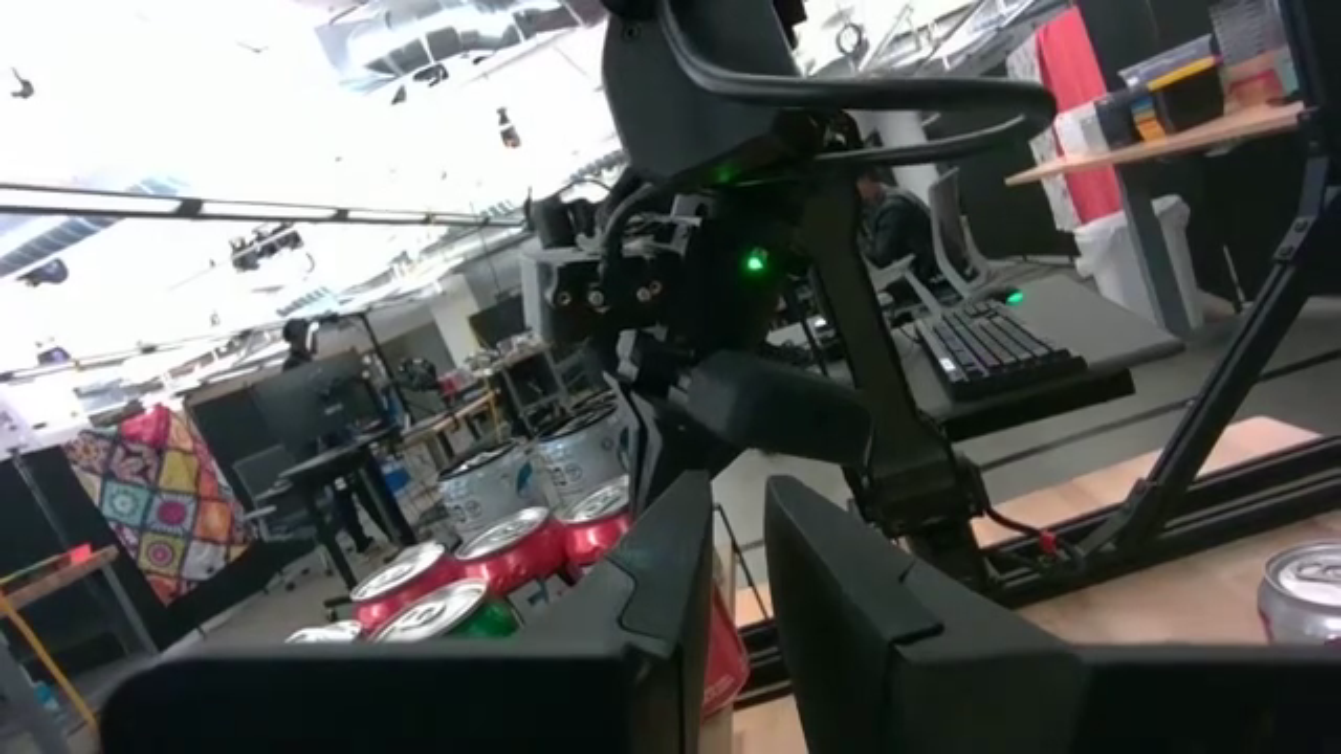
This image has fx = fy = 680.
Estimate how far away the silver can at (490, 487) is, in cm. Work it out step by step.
Real span ≈ 5.7 cm
Edge pixels: (447, 509), (533, 466)
Span in pixels = √((533 − 447)² + (509 − 466)²) = 96 px
Distance = focal length × real span ÷ span in pixels = 680 × 5.7 ÷ 96 = 40.4 cm
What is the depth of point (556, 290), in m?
0.26
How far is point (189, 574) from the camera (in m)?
4.56
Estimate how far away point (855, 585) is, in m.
0.07
